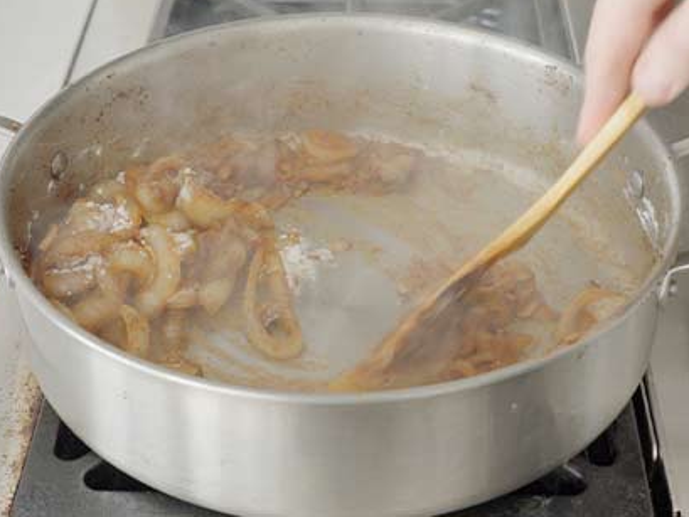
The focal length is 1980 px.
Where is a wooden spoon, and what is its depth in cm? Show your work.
Location: (497, 248)
Opposite edges: (342, 379), (642, 103)
Apparent span = √((642 - 342)² + (379 - 103)²) = 408 px
True span ≈ 17.0 cm
Depth = focal length × true span / apparent span = 1980 × 17.0 / 408 = 82.5 cm
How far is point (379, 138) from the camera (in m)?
1.036
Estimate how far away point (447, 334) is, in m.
0.849
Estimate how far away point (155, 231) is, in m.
0.923
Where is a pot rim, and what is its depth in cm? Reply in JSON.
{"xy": [293, 396], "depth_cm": 71.6}
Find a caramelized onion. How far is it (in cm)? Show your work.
Location: (272, 307)
Opposite edges: (261, 245), (280, 357)
Apparent span = √((280 - 261)² + (357 - 245)²) = 114 px
True span ≈ 5.3 cm
Depth = focal length × true span / apparent span = 1980 × 5.3 / 114 = 92.1 cm
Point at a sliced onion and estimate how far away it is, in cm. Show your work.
Location: (162, 271)
Opposite edges: (154, 315), (165, 229)
Apparent span = √((165 - 154)² + (315 - 229)²) = 87 px
True span ≈ 4.0 cm
Depth = focal length × true span / apparent span = 1980 × 4.0 / 87 = 91.0 cm
